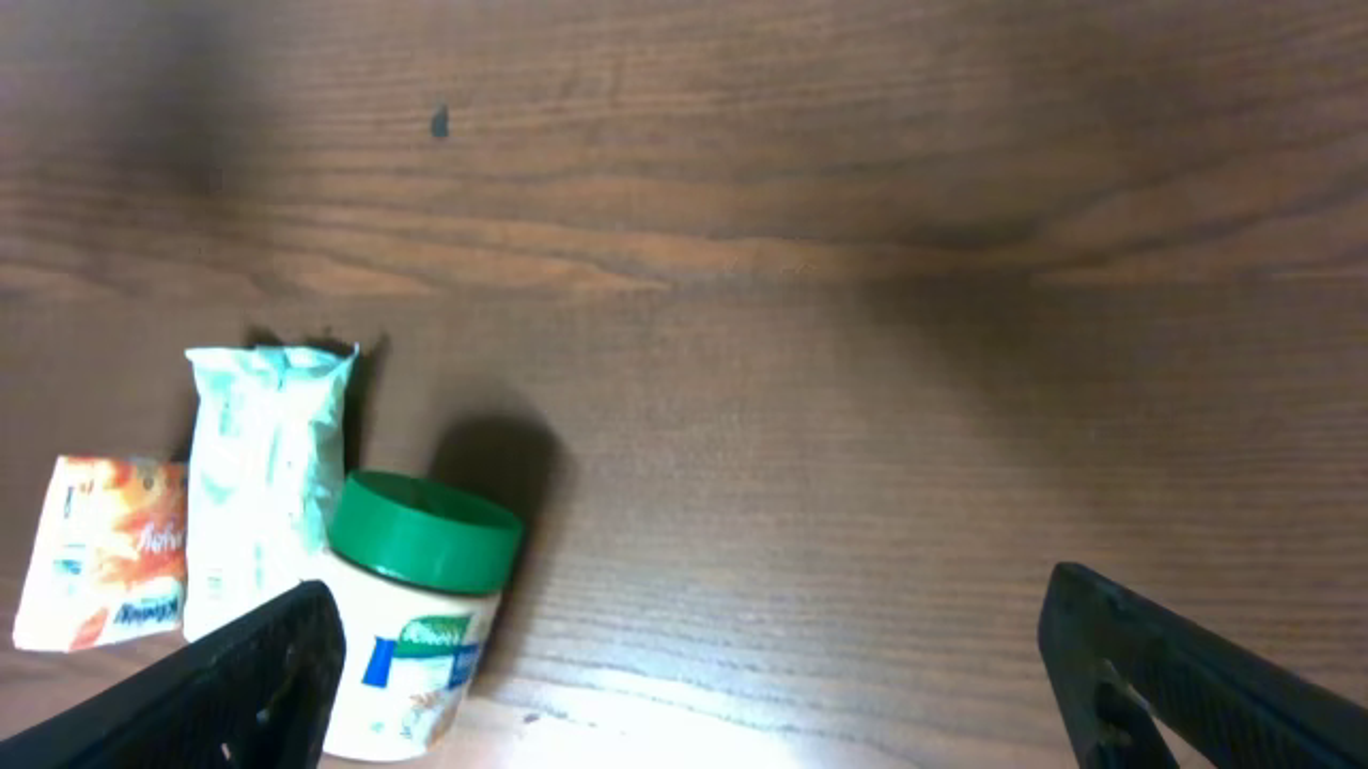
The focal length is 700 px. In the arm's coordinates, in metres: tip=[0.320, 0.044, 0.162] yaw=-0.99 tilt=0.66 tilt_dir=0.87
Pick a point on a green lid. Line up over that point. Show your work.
Green lid: at (430, 535)
Going straight down, the gripper lands at: (777, 565)
Offset right in the picture ≈ -0.107 m
Offset up in the picture ≈ 0.010 m
Picture right, in the arm's axes = (cos(yaw), sin(yaw)) = (cos(-0.99), sin(-0.99)) = (0.549, -0.836)
Picture up, in the arm's axes = (-sin(yaw), cos(yaw)) = (0.836, 0.549)
Move = offset right * picture right + offset up * picture up = -0.107 * (0.549, -0.836) + 0.010 * (0.836, 0.549) = (-0.050, 0.095) m
New position = tip + move = (0.320, 0.044) + (-0.050, 0.095) = (0.270, 0.139) m
Length of the move = sqrt((-0.050)^2 + 0.095^2) = 0.107 m
Lined up before the move (within 0.02 m)? 0.107 >= 0.02, so no
